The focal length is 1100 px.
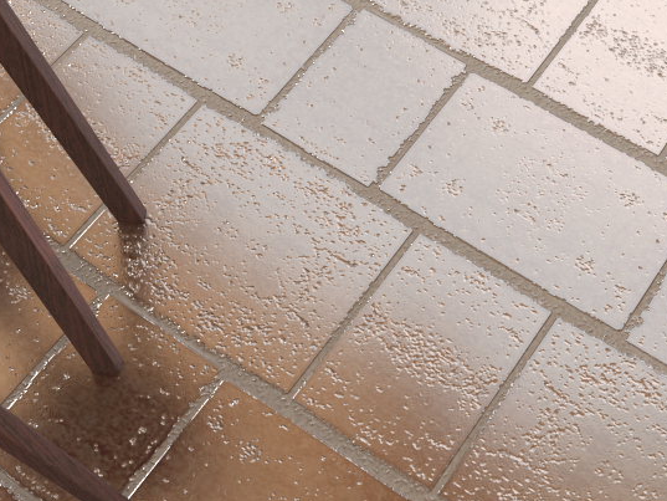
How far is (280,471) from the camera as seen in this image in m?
1.86

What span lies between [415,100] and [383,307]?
468mm

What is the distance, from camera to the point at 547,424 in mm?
1895

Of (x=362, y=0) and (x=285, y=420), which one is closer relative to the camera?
(x=285, y=420)

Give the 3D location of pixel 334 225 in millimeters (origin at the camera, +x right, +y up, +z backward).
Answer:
(3, 47, -2085)

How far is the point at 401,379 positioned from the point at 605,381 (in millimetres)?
360

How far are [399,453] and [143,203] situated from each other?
27.1 inches

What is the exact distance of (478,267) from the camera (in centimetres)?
204

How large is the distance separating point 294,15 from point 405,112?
33cm

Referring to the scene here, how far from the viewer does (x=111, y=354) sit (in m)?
1.90

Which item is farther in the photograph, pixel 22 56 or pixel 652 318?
pixel 652 318

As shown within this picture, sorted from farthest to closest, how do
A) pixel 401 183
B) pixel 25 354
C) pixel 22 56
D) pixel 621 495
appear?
pixel 401 183
pixel 25 354
pixel 621 495
pixel 22 56

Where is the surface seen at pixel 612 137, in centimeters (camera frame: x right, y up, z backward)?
(55, 22, -218)

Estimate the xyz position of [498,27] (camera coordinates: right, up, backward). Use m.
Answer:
(0.34, 0.46, -2.31)

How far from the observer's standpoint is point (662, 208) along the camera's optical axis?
2.10 metres

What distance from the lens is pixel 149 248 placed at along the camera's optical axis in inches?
81.4

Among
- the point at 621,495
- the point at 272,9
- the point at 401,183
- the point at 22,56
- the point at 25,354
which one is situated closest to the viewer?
the point at 22,56

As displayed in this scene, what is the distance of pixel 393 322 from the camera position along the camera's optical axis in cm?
199

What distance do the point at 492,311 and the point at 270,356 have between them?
1.35 feet

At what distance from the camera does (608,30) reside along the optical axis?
7.56 ft

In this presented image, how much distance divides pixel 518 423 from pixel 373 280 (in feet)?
1.22

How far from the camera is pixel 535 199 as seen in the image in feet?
6.92
